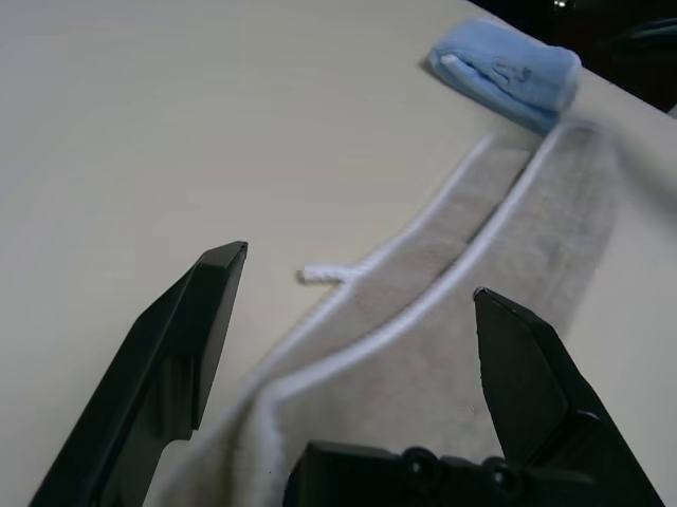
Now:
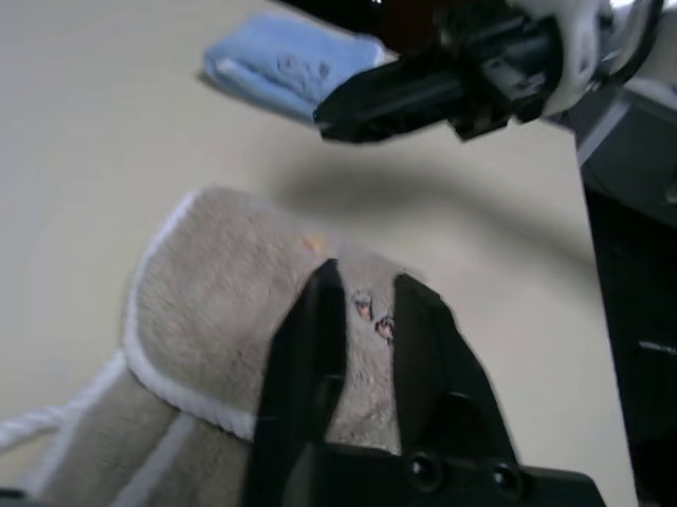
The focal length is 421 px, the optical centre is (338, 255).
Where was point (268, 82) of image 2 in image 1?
[480, 77]
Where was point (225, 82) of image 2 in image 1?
[445, 73]
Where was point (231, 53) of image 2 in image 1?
[456, 50]
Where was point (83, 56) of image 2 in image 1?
[341, 38]
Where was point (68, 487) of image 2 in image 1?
[348, 313]
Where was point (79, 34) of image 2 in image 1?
[338, 20]
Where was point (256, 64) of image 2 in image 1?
[474, 62]
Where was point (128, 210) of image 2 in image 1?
[373, 157]
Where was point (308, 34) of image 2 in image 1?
[518, 40]
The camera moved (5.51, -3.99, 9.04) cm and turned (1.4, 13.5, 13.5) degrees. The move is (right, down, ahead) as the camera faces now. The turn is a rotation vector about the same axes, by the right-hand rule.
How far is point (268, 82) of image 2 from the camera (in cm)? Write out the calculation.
In image 1: (480, 77)
Lens distortion: small
With the camera's turn undone = (480, 77) rotated by (-1.4, -13.5, -13.5) degrees = (335, 80)
Disparity in x = 335 − 268 = 67 px
Pixels from centre = 335 − 338 = -3 px
Depth = (focal length × move right − pixels from centre × move ahead) / disparity = (421 × 5.51 − (-3) × 9.04) / 67 = (2319.71 − (-27.12)) / 67 = 2346.83 / 67 = 35.0 cm
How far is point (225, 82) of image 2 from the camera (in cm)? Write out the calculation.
In image 1: (445, 73)
Lens distortion: small
With the camera's turn undone = (445, 73) rotated by (-1.4, -13.5, -13.5) degrees = (301, 81)
Disparity in x = 301 − 225 = 76 px
Pixels from centre = 301 − 338 = -37 px
Depth = (focal length × move right − pixels from centre × move ahead) / disparity = (421 × 5.51 − (-37) × 9.04) / 76 = (2319.71 − (-334.48)) / 76 = 2654.19 / 76 = 34.9 cm
